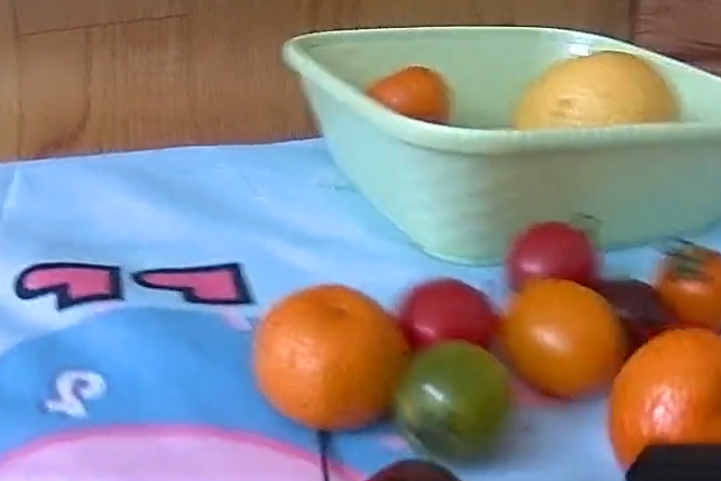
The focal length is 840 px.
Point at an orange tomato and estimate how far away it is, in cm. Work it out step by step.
Location: (562, 338)
Opposite edges: (537, 390), (588, 288)
Apparent size = √((588 - 537)² + (390 - 288)²) = 114 px
Actual size ≈ 3.1 cm
Depth = focal length · actual size / apparent size = 840 · 3.1 / 114 = 22.8 cm
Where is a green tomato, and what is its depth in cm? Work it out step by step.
Location: (455, 388)
Opposite edges: (400, 382), (507, 417)
Apparent size = √((507 - 400)² + (417 - 382)²) = 113 px
Actual size ≈ 2.7 cm
Depth = focal length · actual size / apparent size = 840 · 2.7 / 113 = 20.1 cm
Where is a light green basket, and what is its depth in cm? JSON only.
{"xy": [462, 185], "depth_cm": 26.5}
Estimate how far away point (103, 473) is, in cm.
19.2
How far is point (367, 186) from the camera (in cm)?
32.1
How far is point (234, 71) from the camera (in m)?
0.41
